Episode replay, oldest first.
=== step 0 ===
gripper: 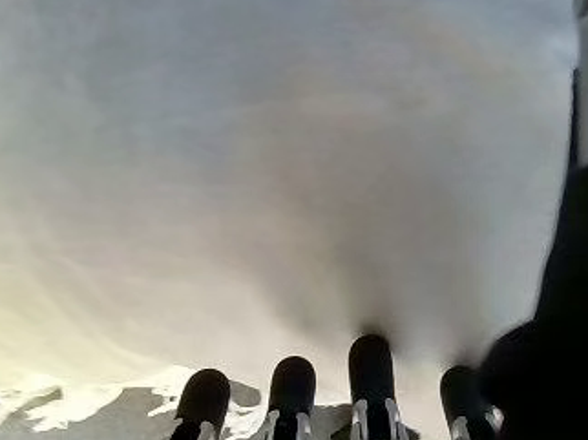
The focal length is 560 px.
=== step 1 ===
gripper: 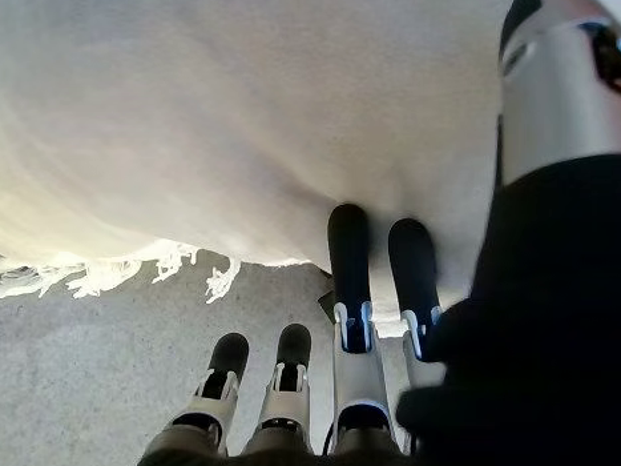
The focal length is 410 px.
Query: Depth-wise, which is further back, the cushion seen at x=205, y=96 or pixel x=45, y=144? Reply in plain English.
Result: Between the cushion seen at x=205, y=96 and pixel x=45, y=144, the more distant from the lens is pixel x=45, y=144.
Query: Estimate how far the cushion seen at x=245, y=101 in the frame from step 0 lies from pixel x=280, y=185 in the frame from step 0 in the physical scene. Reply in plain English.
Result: The straight-line distance between pixel x=280, y=185 in the frame from step 0 and the cushion seen at x=245, y=101 in the frame from step 0 is 2.7 centimetres.
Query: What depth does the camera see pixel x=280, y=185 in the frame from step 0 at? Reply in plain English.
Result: The camera is separated from pixel x=280, y=185 in the frame from step 0 by 15.8 centimetres.
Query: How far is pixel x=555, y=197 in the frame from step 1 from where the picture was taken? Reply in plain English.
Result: The depth of pixel x=555, y=197 in the frame from step 1 is 4.4 centimetres.
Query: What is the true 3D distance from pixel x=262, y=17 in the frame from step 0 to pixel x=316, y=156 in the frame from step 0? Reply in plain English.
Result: The vector from pixel x=262, y=17 in the frame from step 0 to pixel x=316, y=156 in the frame from step 0 has a length of 4.4 centimetres.
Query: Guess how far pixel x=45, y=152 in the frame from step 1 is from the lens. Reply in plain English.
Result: Looking through the camera, pixel x=45, y=152 in the frame from step 1 is about 15.5 centimetres away.
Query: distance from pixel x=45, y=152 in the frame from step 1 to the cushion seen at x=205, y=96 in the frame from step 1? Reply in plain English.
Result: distance from pixel x=45, y=152 in the frame from step 1 to the cushion seen at x=205, y=96 in the frame from step 1 is roughly 8.1 centimetres
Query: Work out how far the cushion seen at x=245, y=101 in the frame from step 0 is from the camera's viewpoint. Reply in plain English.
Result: The cushion seen at x=245, y=101 in the frame from step 0 sits 16.3 centimetres from the camera.
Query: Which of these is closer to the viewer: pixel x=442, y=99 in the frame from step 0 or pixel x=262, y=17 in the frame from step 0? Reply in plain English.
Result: Of pixel x=442, y=99 in the frame from step 0 and pixel x=262, y=17 in the frame from step 0, nearest the camera position is pixel x=442, y=99 in the frame from step 0.
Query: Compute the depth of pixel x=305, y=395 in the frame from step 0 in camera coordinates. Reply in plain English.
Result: The camera depth at pixel x=305, y=395 in the frame from step 0 is 14.1 centimetres.
